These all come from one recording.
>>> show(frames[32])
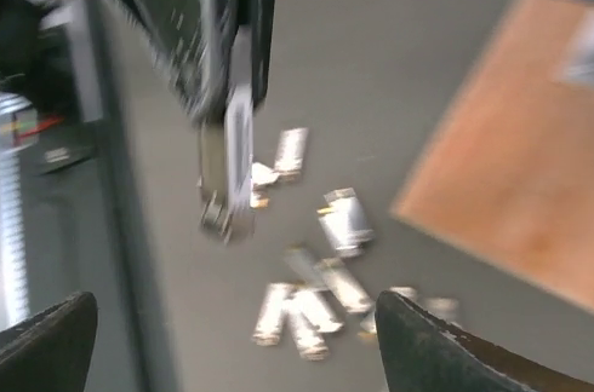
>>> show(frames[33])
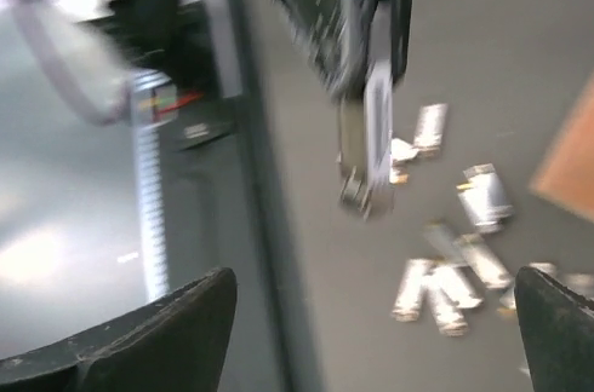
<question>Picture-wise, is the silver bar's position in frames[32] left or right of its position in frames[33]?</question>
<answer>left</answer>
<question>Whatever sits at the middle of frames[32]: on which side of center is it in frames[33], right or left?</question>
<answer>right</answer>
